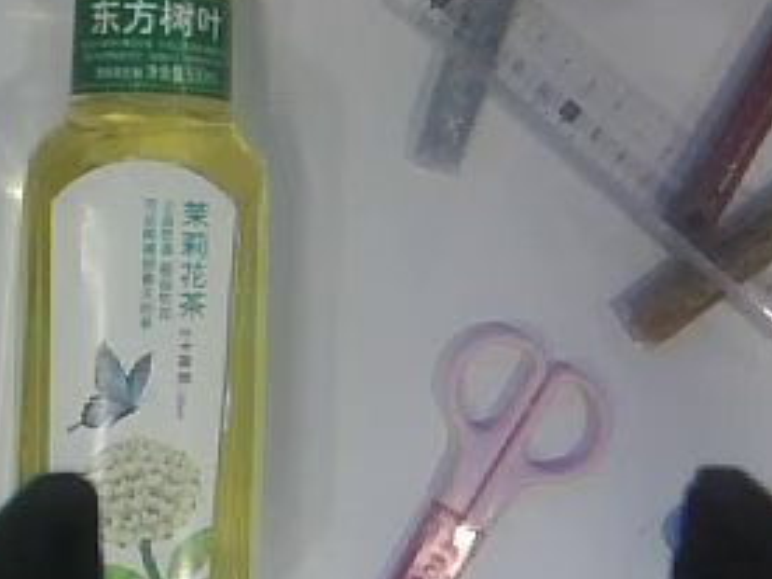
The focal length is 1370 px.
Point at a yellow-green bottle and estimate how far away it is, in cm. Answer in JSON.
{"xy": [144, 199], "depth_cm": 32.8}
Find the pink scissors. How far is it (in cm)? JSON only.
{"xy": [490, 465], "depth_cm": 40.2}
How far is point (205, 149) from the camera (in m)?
0.34
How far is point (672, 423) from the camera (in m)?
0.41
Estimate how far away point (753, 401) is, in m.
0.42
